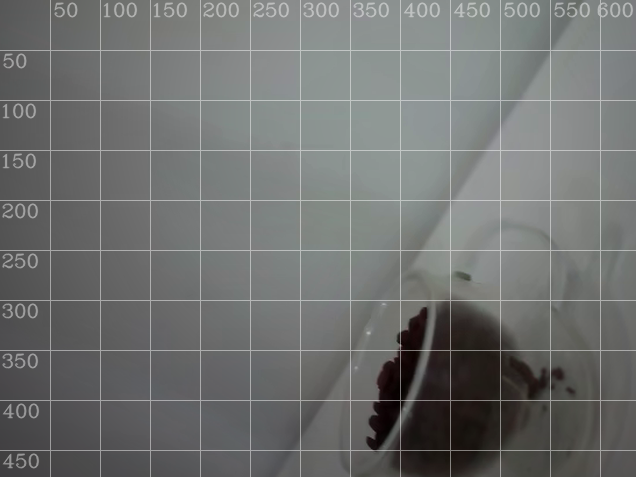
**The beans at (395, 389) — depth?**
Roughly 29.5 centimetres.

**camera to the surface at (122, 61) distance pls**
Roughly 48.4 centimetres.

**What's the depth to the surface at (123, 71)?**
Roughly 48.8 centimetres.

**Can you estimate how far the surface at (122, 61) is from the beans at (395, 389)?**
Roughly 31.3 centimetres.

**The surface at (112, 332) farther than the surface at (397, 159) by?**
Roughly 9.0 centimetres.

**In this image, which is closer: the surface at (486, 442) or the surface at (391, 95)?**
The surface at (486, 442).

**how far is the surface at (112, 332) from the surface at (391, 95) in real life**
Roughly 31.1 centimetres.

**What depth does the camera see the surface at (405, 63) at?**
Roughly 47.8 centimetres.

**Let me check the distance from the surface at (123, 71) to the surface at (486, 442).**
Roughly 35.6 centimetres.

